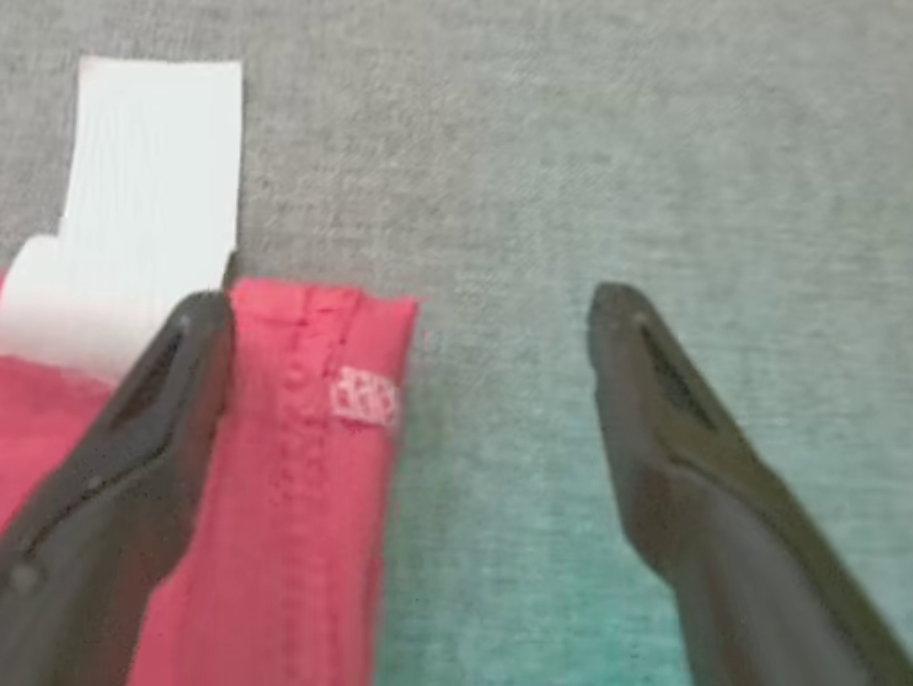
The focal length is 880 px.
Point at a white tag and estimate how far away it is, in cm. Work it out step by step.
Location: (137, 251)
Opposite edges: (65, 192), (233, 244)
Span in the image = sqrt((233 - 65)^2 + (244 - 192)^2) = 176 px
Physical span ≈ 2.7 cm
Depth = focal length * physical span / span in the image = 880 * 2.7 / 176 = 13.5 cm
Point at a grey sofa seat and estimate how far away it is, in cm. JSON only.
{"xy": [785, 2], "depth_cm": 16.7}
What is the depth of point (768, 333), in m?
0.136
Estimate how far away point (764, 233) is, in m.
0.143
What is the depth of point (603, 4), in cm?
16.1
